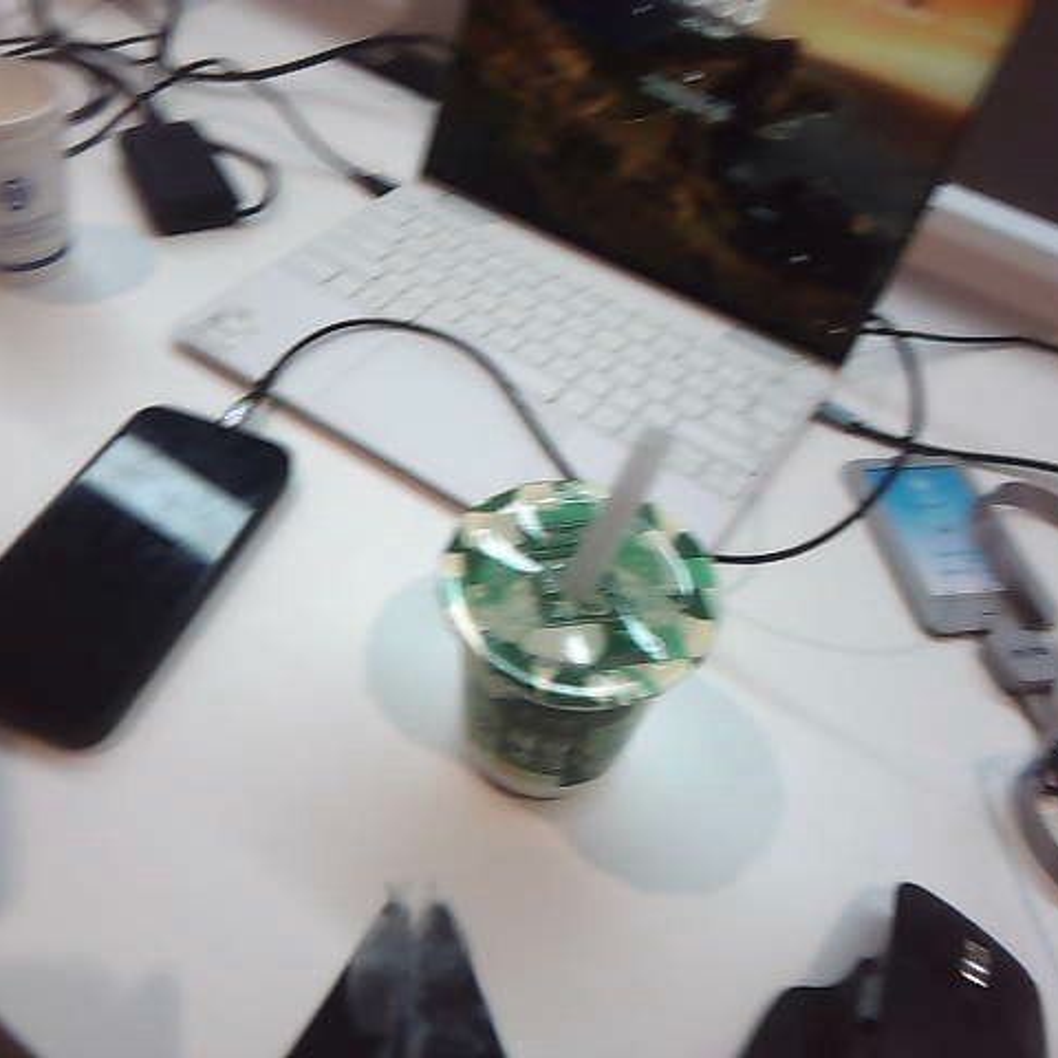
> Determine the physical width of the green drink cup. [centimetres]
8.2
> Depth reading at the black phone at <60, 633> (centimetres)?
38.5
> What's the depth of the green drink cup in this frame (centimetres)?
29.5
